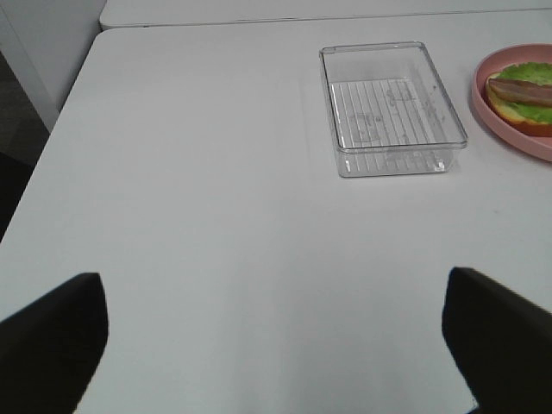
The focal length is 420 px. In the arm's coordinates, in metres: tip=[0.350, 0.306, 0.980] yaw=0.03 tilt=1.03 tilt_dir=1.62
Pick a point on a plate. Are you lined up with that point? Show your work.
Plate: at (537, 147)
Going straight down, the gripper lands: below the image
Gap right in the image ≈ 0.279 m
Gap up in the image ≈ 0.269 m
Image right, in the arm's axes = (cos(yaw), sin(yaw)) = (cos(0.03), sin(0.03)) = (1.000, 0.030)
Image up, in the arm's axes = (-sin(yaw), cos(yaw)) = (-0.030, 1.000)
Move = gap right × image right + gap up × image up = 0.279 × (1.000, 0.030) + 0.269 × (-0.030, 1.000) = (0.271, 0.277) m
New position = tip + move = (0.350, 0.306) + (0.271, 0.277) = (0.621, 0.583) m
Distance to move = √(0.271² + 0.277²) = 0.388 m
Lined up (within 0.02 m)? 0.388 ≥ 0.02, so no
